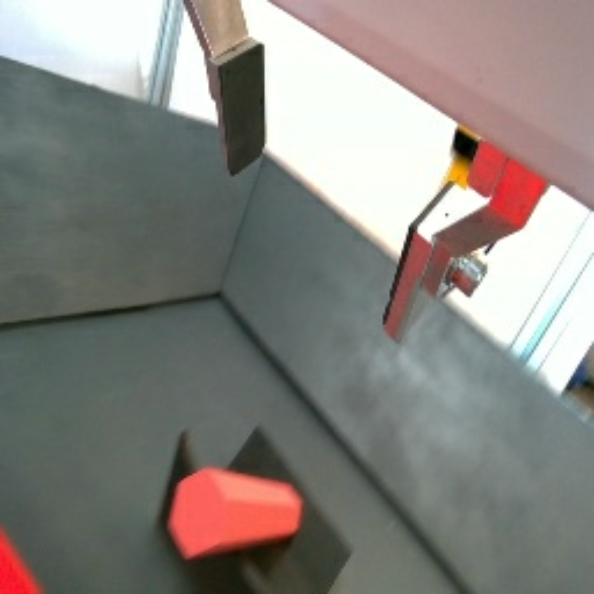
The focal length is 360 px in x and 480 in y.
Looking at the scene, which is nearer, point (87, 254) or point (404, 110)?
point (87, 254)

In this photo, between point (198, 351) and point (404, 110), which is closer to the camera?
point (198, 351)

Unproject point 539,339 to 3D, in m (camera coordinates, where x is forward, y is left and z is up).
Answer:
(0.485, -0.336, -0.041)

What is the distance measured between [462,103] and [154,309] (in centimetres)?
46.2

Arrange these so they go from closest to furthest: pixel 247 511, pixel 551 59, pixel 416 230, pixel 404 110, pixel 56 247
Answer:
pixel 551 59 → pixel 416 230 → pixel 247 511 → pixel 56 247 → pixel 404 110

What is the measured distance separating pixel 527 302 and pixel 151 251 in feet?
1.721

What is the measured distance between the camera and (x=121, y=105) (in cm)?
46.1

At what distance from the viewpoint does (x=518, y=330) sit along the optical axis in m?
0.520

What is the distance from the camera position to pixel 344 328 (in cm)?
49.9

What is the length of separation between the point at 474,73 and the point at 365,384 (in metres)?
0.420

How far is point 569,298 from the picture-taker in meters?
0.468

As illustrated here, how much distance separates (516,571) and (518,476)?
72 millimetres

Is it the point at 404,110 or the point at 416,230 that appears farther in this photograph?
the point at 404,110

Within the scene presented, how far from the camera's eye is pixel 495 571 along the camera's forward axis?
36.7 centimetres

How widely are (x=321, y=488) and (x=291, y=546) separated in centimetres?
8.2

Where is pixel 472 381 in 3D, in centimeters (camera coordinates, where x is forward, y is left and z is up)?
(44.4, -22.4, -7.6)

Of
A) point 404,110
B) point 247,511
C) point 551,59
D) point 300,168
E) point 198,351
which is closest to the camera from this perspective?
point 551,59

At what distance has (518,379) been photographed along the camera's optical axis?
0.436m

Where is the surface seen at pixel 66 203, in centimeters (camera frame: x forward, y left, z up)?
(40.1, 24.9, 8.1)

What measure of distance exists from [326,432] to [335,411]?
0.074 feet

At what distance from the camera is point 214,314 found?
528 millimetres

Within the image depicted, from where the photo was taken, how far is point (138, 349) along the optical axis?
1.358ft

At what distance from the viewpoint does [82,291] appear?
40.5 cm
